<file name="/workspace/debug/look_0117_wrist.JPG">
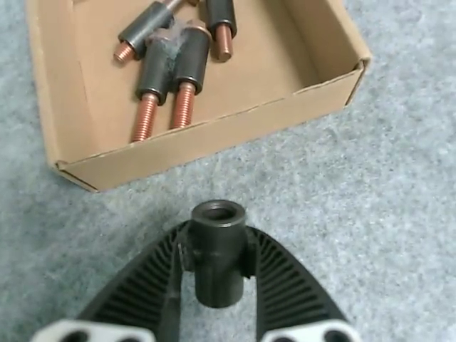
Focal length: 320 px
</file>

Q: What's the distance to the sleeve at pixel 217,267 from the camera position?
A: From where the picture was taken, the sleeve at pixel 217,267 is about 0.114 metres away.
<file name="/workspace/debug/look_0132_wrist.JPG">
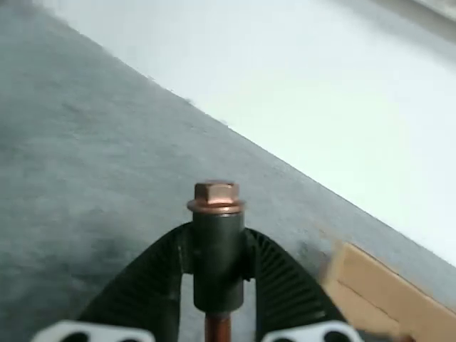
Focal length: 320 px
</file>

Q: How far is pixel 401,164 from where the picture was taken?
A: The scene depth at pixel 401,164 is 0.403 metres.
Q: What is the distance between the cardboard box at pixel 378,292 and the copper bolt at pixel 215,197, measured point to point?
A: The 3D distance between the cardboard box at pixel 378,292 and the copper bolt at pixel 215,197 comes to 0.243 metres.
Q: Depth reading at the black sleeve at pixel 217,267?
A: The camera sees the black sleeve at pixel 217,267 at a depth of 0.111 metres.
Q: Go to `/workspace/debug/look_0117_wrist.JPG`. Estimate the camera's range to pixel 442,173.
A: The distance from the camera to pixel 442,173 is 0.162 metres.
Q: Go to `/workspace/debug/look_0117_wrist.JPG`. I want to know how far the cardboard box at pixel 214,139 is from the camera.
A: The cardboard box at pixel 214,139 has a depth from the camera of 0.162 metres.
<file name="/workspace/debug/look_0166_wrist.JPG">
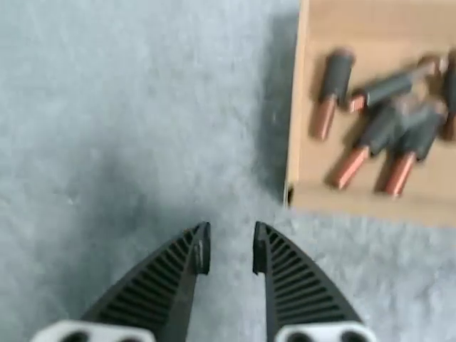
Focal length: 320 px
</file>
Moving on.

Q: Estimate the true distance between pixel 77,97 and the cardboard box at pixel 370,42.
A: The distance of pixel 77,97 from the cardboard box at pixel 370,42 is about 0.226 metres.
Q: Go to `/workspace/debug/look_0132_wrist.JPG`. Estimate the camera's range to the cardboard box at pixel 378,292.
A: The cardboard box at pixel 378,292 appears at a camera distance of 0.289 metres.
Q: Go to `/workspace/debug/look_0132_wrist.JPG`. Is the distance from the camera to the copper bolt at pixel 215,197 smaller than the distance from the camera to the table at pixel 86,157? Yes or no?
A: Yes
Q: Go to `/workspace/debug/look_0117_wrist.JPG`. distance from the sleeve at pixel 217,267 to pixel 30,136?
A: Between the sleeve at pixel 217,267 and pixel 30,136, the distance is 0.151 metres.
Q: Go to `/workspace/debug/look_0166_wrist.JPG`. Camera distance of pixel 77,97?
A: Looking through the camera, pixel 77,97 is about 0.246 metres away.
